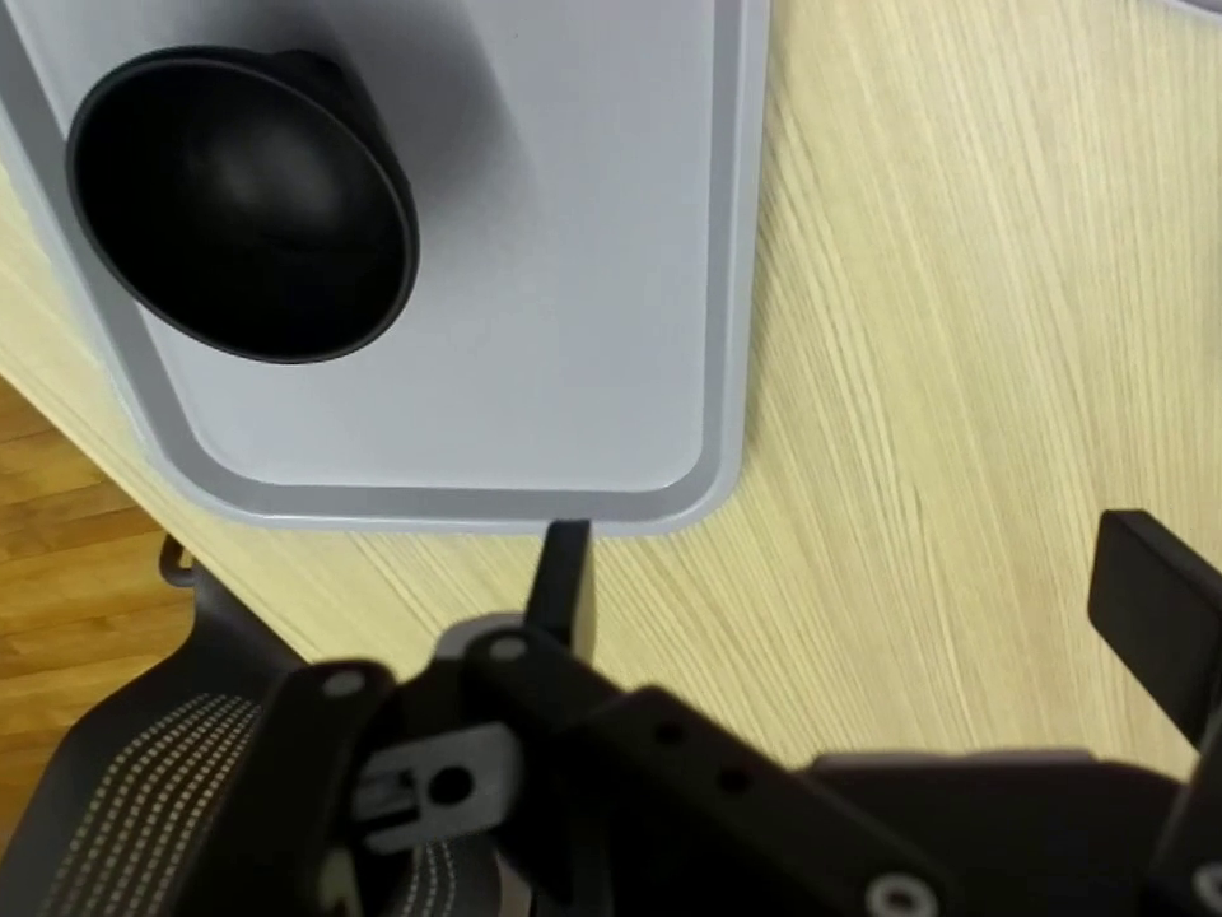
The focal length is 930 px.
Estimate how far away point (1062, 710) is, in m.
0.628
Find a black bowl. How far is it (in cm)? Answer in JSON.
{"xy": [253, 217], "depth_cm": 38.3}
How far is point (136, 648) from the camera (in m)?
1.800
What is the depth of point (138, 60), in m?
0.302
